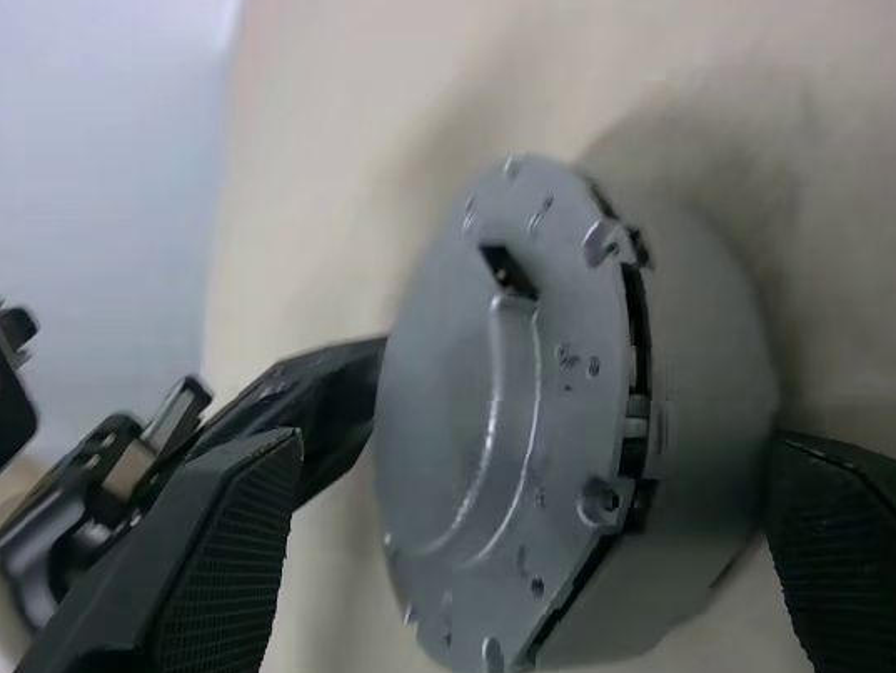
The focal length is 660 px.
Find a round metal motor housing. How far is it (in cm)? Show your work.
Position in the image: (579, 394)
Edge pixels: (532, 666), (609, 202)
Apparent span = √((609 − 532)² + (666 − 202)²) = 470 px
Actual span ≈ 6.4 cm
Distance from the camera = focal length × actual span / apparent span = 660 × 6.4 / 470 = 9.0 cm
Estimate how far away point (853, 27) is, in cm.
9.2
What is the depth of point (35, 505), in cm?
14.1
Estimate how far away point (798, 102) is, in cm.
9.9
